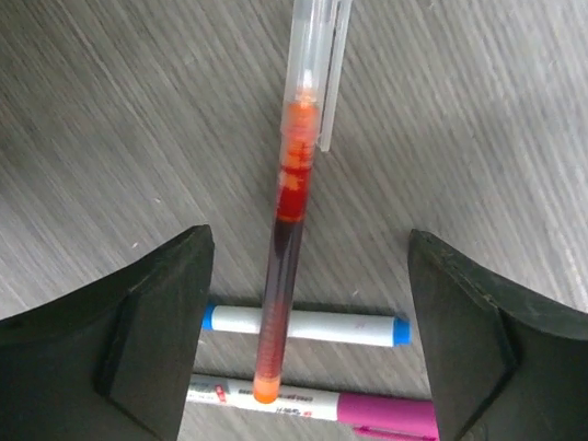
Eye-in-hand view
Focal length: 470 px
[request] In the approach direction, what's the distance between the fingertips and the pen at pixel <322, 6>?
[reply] 3.4 centimetres
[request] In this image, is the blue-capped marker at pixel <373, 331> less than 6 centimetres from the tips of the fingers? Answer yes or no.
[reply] yes
